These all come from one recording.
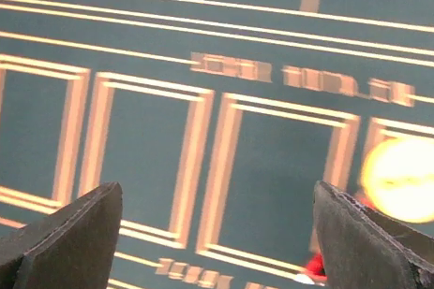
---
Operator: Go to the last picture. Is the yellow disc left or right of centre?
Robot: Right
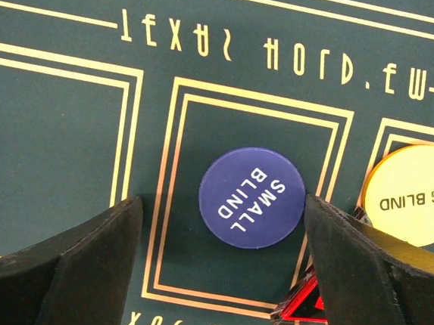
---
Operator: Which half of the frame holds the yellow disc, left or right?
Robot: Right
